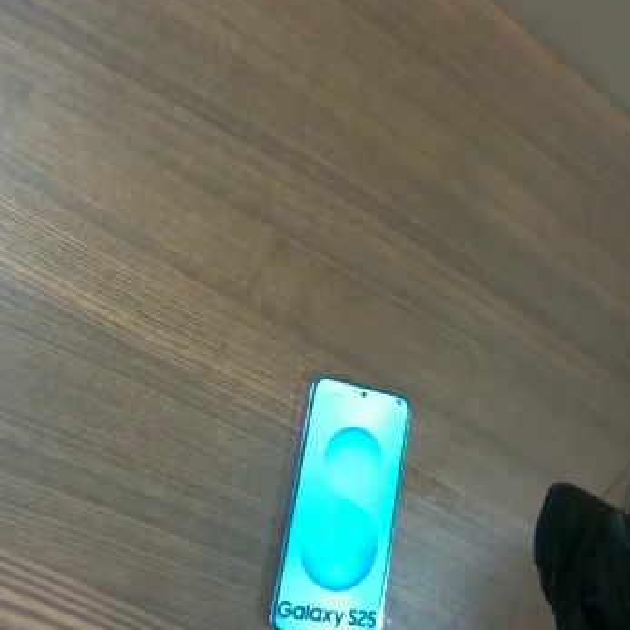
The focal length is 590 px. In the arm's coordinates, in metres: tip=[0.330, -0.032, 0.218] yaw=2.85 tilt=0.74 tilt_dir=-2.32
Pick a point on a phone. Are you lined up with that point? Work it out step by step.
Phone: pixel (340, 527)
Going straight down, the gripper lands at: (91, 447)
Error right in the picture: about 0.143 m
Error up in the picture: about -0.047 m
Picture right, in the arm's axes = (cos(yaw), sin(yaw)) = (cos(2.85), sin(2.85)) = (-0.958, 0.287)
Picture up, in the arm's axes = (-sin(yaw), cos(yaw)) = (-0.287, -0.958)
Move = error right * picture right + error up * picture up = 0.143 * (-0.958, 0.287) + (-0.047) * (-0.287, -0.958) = (-0.124, 0.086) m
New position = tip + move = (0.330, -0.032) + (-0.124, 0.086) = (0.206, 0.054) m
Distance to move = sqrt((-0.124)^2 + 0.086^2) = 0.151 m
Lined up (within 0.02 m)? 0.151 >= 0.02, so no
